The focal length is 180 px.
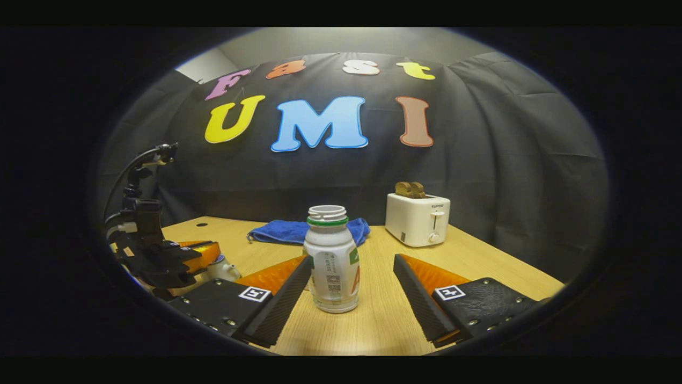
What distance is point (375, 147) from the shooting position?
615 millimetres

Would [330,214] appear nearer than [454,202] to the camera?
Yes

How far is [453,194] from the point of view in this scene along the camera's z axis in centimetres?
61.1

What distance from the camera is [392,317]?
0.535 feet

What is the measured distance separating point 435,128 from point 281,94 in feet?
2.134

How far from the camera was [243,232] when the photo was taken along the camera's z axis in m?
0.521

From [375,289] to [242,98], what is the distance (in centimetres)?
97.6

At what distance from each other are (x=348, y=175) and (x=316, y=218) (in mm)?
477

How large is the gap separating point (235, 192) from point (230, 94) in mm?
592

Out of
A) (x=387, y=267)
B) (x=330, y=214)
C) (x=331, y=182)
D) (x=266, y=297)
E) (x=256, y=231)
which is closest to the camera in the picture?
(x=266, y=297)

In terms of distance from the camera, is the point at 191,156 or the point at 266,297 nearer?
the point at 266,297

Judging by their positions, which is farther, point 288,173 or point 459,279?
point 288,173

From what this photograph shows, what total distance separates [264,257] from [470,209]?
30.96 inches

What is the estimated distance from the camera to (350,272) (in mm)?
171

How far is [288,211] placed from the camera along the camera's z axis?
2.169 ft

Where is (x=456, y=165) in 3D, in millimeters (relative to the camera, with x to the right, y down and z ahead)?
(465, -133, 601)

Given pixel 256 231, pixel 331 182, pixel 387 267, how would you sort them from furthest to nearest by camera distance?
pixel 331 182 > pixel 256 231 > pixel 387 267

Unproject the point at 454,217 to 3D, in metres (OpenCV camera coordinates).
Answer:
(0.470, 0.105, 0.617)

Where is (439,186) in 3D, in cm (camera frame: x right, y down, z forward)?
(38.4, -3.5, 61.4)

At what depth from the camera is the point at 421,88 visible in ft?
1.934

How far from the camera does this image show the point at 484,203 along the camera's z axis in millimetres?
601

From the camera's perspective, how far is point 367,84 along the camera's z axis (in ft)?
1.972

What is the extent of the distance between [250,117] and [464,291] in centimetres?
85.3
